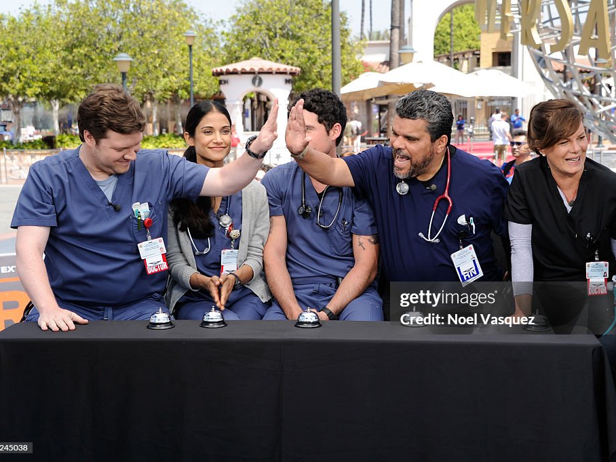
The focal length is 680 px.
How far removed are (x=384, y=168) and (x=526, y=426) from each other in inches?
61.7

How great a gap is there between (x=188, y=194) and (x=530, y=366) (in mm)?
1737

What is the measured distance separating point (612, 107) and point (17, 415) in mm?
8020

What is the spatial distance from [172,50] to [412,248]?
112ft

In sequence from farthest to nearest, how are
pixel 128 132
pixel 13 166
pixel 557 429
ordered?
pixel 13 166, pixel 128 132, pixel 557 429

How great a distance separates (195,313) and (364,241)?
3.09 ft

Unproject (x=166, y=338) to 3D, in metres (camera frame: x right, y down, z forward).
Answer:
(-0.48, 0.37, 2.35)

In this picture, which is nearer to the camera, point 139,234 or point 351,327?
point 351,327

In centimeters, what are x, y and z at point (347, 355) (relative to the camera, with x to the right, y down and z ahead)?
(13, 42, 229)

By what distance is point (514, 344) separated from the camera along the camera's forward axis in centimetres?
223

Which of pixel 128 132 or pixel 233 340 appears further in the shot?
pixel 128 132

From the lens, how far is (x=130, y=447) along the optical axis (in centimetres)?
237

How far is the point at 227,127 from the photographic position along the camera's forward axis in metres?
3.75

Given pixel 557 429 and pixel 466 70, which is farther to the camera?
pixel 466 70

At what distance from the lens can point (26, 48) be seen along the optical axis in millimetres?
31162

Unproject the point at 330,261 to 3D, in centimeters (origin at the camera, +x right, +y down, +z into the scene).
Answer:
(12, 16, 364)

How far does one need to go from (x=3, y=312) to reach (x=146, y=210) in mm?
1886

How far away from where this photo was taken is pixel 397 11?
75.0ft

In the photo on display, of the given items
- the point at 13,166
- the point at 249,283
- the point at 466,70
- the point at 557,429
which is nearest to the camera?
the point at 557,429

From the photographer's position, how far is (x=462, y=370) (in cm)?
225

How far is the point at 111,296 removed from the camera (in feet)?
10.0

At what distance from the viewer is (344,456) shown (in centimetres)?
230

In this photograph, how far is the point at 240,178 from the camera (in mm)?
3085
